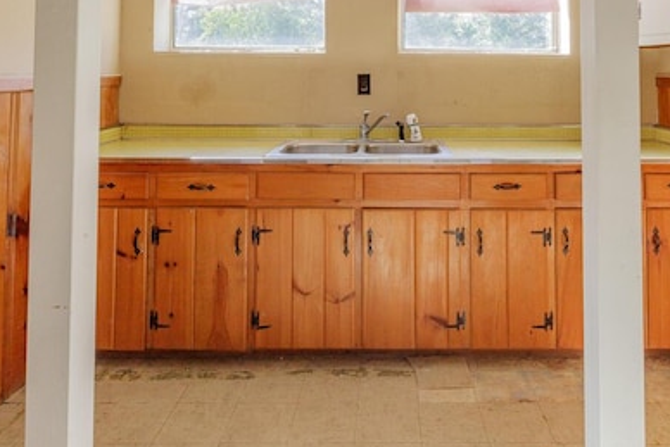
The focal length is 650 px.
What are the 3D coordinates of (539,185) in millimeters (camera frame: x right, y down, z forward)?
(882, -164, 2727)

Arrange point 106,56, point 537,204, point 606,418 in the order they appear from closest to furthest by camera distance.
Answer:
point 606,418 → point 537,204 → point 106,56

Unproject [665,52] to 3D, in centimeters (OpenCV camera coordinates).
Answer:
(171, -88, 319)

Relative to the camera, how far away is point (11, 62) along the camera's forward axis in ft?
8.39

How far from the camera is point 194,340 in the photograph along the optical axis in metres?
2.89

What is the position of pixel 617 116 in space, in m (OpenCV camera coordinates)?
(0.61, -0.23, 1.36)

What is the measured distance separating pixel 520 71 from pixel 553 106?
0.26 meters

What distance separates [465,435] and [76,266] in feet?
4.64

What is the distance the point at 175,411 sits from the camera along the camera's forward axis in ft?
8.17

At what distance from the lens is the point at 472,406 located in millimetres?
2454

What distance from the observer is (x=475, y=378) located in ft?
8.82

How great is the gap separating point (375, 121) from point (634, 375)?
7.40ft

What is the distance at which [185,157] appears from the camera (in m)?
2.83

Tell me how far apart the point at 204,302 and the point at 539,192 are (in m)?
1.52

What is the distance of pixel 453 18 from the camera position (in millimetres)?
3395

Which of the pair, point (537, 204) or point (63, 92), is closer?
point (63, 92)

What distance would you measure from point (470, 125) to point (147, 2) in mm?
1832

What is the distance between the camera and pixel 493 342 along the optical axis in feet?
9.15

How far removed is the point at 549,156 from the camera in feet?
9.08

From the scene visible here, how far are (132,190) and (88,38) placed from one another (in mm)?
1438

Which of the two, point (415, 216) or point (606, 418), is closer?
point (606, 418)

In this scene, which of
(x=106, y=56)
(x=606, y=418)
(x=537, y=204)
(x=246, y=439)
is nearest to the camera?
(x=606, y=418)
